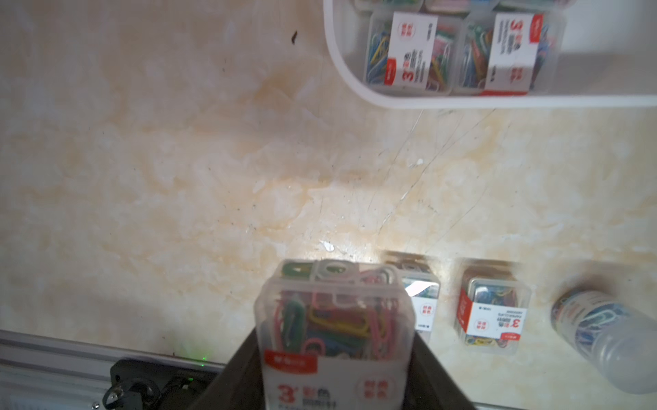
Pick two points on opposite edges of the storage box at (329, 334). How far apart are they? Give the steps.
Actual size ~ 5.2 cm
Edge pixels: (257, 334), (413, 334)
Size in pixels = 413 - 257 = 156 px
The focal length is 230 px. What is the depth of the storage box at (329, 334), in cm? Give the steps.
Depth = focal length * actual size / size in pixels = 230 * 5.2 / 156 = 7.7 cm
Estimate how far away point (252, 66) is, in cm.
20.9
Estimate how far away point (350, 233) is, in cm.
23.3
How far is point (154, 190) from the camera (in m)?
0.239
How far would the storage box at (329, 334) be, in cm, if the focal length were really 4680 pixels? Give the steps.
Depth = focal length * actual size / size in pixels = 4680 * 5.2 / 156 = 156.0 cm
